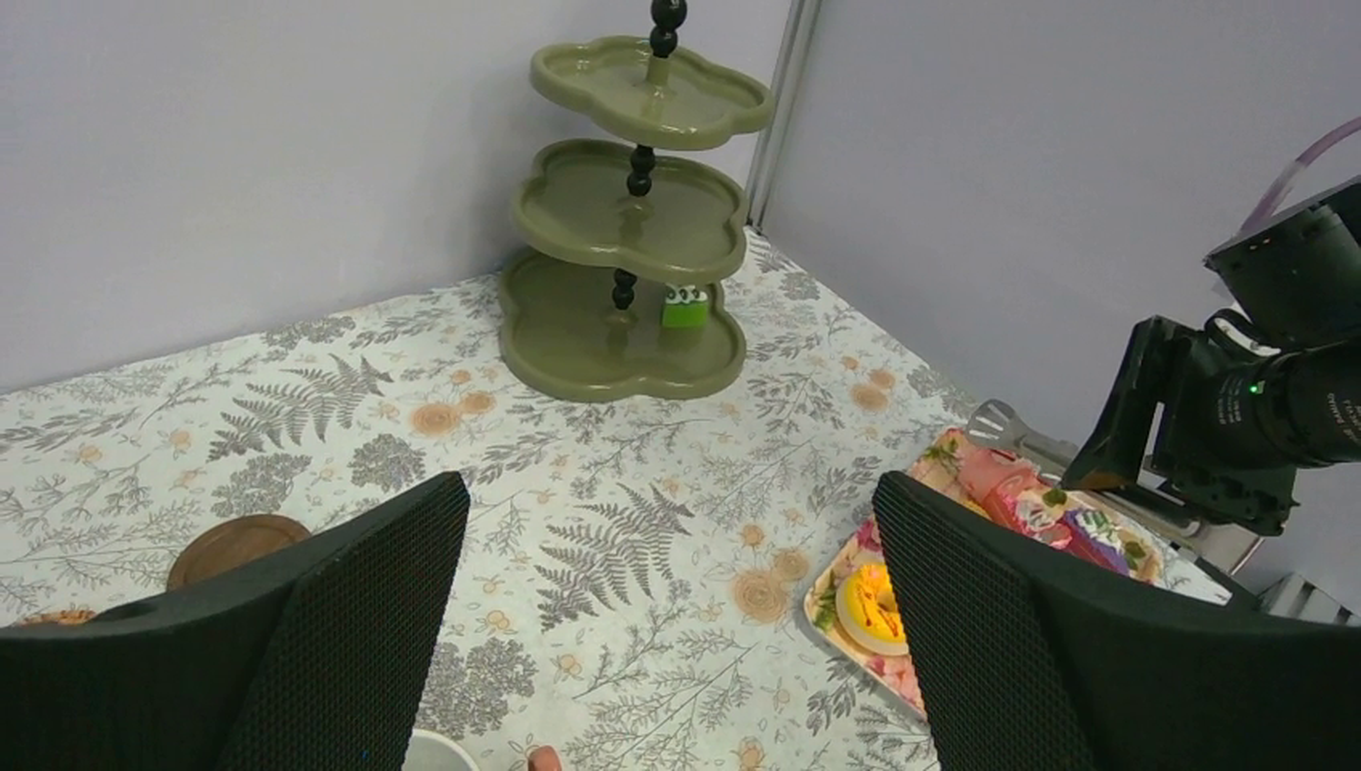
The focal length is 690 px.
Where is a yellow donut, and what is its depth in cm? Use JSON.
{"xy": [867, 606], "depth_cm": 49.8}
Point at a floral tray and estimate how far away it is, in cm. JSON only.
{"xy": [1169, 569], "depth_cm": 61.5}
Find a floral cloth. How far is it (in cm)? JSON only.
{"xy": [626, 651], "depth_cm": 47.7}
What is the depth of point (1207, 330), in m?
0.393
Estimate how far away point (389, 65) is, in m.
0.574
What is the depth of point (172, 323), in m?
0.593
